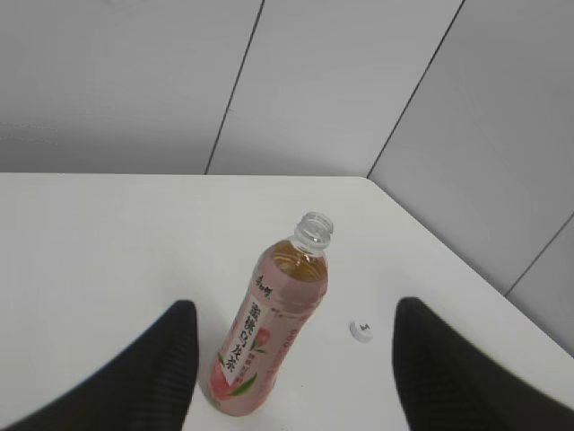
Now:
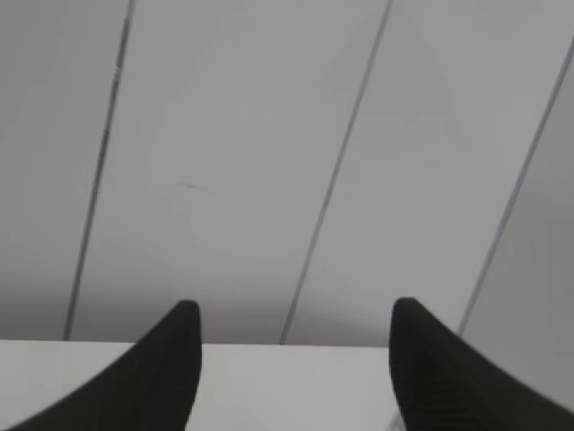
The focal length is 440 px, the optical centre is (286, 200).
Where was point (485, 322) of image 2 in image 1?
[418, 164]
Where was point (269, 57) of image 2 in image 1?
out of view
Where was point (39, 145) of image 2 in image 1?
out of view
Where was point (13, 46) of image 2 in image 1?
out of view
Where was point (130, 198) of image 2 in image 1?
[28, 22]
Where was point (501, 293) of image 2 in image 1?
[437, 135]
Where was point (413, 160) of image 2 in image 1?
out of view
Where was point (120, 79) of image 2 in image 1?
out of view
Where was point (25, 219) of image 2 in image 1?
out of view
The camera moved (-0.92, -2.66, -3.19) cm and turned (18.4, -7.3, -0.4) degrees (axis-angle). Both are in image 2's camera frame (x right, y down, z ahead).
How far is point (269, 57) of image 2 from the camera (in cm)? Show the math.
Same point in image 1: out of view, so can't triangulate
Estimated depth ≈ 59.3 cm
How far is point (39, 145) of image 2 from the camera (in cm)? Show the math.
Same point in image 1: out of view, so can't triangulate
Estimated depth ≈ 54.8 cm
